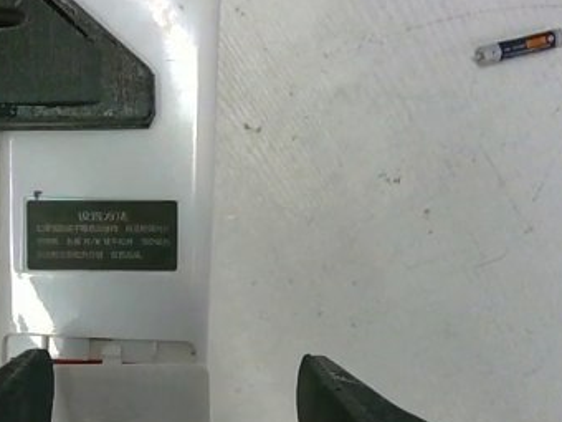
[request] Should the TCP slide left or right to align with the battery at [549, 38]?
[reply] right
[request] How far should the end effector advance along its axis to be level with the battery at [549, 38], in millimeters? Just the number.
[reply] 226
